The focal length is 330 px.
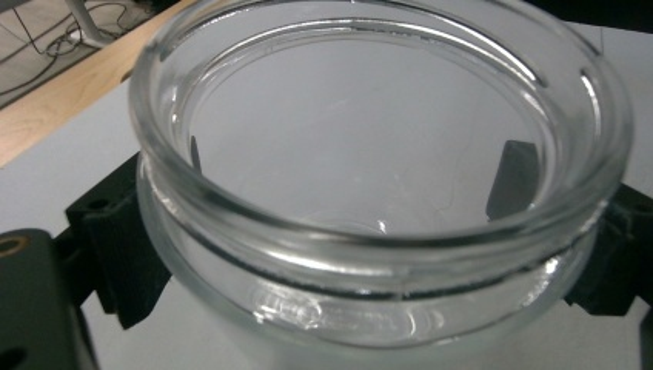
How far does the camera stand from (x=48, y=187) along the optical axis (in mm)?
224

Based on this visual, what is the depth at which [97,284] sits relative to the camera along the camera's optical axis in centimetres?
7.4

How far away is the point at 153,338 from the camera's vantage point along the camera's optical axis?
6.46 inches

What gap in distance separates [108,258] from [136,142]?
207 mm

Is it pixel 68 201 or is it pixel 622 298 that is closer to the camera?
pixel 622 298

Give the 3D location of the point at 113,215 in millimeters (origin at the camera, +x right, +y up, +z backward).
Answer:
(-44, -6, -69)

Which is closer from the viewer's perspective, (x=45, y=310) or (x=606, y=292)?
(x=45, y=310)

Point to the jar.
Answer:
[370,191]

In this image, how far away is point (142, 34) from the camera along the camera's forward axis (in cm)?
39.4

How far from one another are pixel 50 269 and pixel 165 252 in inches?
0.78

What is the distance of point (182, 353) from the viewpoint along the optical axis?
6.27 inches

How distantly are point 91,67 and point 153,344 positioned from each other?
0.323 m

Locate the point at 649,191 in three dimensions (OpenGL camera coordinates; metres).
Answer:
(0.213, -0.005, -0.218)

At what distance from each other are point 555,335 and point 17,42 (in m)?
2.487

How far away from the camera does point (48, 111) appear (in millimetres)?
306

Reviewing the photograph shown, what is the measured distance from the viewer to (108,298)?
75 millimetres

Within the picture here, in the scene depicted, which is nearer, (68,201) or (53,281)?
(53,281)

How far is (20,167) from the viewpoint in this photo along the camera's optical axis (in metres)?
0.235
